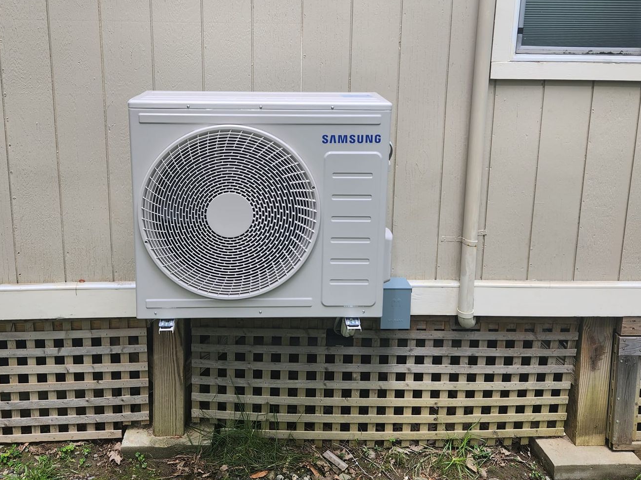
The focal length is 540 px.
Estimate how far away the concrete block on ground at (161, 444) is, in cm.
232.2
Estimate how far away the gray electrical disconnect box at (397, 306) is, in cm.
218.9
